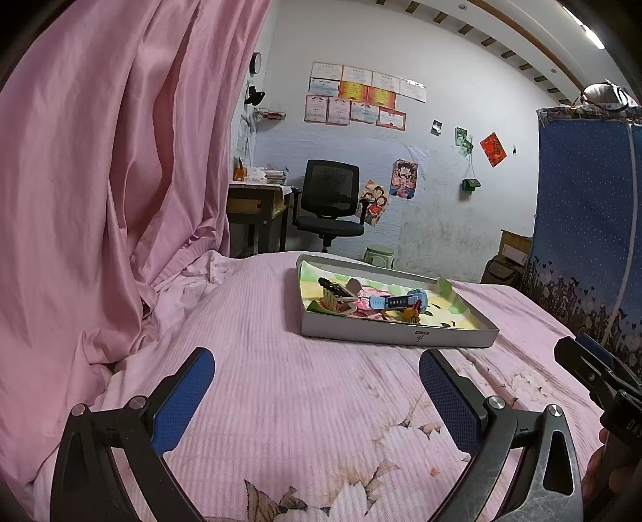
Determine the distance from the surface at (x=476, y=107) to the surface at (x=296, y=253).
Options: 1469.9 cm | 482.0 cm | 841.8 cm | 276.0 cm
276.0 cm
Could you figure out which of the shallow grey box at (x=397, y=333) and the light blue watch at (x=395, y=301) is farther away?
Options: the shallow grey box | the light blue watch
the light blue watch
Give me the difference in range between the surface at (x=296, y=253) and the surface at (x=475, y=391), the first being farther.
Options: 61.1 cm | 229.9 cm | 118.5 cm
61.1 cm
